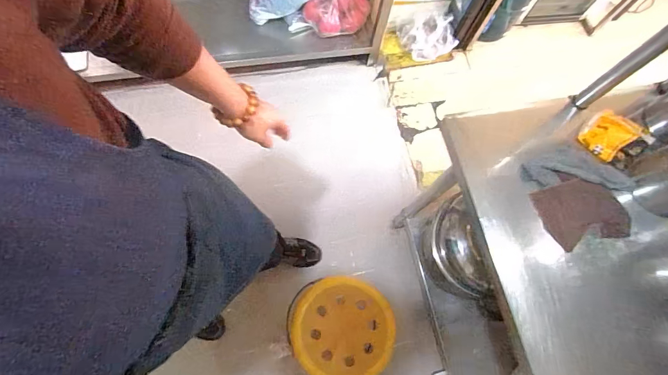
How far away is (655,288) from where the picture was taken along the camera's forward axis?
79.4 cm

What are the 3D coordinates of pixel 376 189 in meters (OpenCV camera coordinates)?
(0.187, 0.007, 1.598)

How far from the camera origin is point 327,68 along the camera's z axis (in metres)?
1.793

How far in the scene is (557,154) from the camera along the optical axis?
30.19 inches

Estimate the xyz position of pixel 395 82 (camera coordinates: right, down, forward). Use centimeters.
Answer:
(30.8, -52.7, 180.3)

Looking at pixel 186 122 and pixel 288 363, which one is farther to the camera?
pixel 186 122

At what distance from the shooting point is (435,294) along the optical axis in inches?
50.60

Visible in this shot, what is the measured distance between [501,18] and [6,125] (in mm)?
2026

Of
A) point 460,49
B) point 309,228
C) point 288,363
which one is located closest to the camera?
point 288,363

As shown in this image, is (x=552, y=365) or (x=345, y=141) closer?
(x=552, y=365)

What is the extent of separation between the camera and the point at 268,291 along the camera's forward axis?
4.730 ft

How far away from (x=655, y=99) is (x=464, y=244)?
1.929ft

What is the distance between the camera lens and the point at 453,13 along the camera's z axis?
67.78 inches

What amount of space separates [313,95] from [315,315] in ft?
3.609

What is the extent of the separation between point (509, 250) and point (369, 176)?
69.7 centimetres

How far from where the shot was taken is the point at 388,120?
1742 mm

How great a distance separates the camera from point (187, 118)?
1.619 metres

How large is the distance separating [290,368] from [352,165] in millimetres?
871

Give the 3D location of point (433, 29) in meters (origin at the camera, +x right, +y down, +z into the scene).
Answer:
(0.492, -0.785, 1.782)

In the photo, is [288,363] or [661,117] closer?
[661,117]

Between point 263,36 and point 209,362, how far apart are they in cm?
142.4

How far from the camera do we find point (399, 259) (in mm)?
1462

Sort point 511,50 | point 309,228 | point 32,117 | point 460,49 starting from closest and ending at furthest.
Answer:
point 32,117 → point 309,228 → point 460,49 → point 511,50
